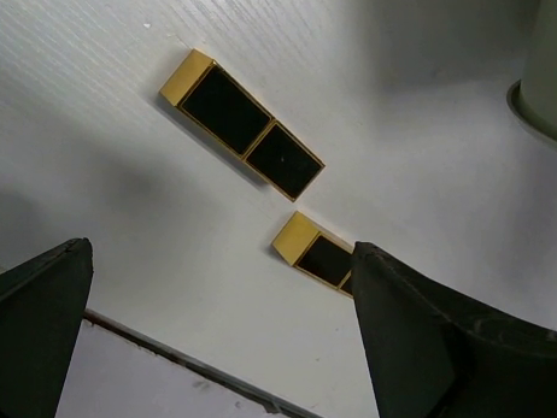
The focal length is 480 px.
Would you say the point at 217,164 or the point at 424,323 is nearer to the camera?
the point at 424,323

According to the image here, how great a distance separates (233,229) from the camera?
0.772 ft

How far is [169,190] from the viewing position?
0.209 meters

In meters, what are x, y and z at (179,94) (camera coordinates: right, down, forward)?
(-0.037, -0.043, 0.173)

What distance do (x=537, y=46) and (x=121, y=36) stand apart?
6.37 inches

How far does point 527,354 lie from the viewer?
6.4 centimetres

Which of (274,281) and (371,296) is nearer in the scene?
(371,296)

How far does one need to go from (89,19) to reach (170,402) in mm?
206

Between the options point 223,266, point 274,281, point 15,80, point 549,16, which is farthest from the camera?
point 274,281

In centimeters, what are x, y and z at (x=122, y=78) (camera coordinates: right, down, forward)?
(-6.0, -5.0, 17.7)

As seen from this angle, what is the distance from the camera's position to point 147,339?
0.793ft

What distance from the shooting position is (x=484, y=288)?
0.369 meters

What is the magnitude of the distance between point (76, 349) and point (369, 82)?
0.192 m

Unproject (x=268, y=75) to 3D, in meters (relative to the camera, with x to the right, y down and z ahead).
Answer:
(-0.005, -0.058, 0.206)

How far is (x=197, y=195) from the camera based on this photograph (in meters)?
0.217

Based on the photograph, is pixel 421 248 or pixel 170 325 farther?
pixel 421 248

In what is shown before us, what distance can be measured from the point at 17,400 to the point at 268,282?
17.2 centimetres

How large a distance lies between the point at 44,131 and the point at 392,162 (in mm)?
178

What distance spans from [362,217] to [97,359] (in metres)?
0.160

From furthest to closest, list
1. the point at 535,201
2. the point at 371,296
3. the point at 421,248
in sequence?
the point at 535,201, the point at 421,248, the point at 371,296

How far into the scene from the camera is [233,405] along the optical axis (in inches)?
11.47

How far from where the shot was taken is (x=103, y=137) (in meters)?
0.184

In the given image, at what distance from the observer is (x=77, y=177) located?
187 millimetres
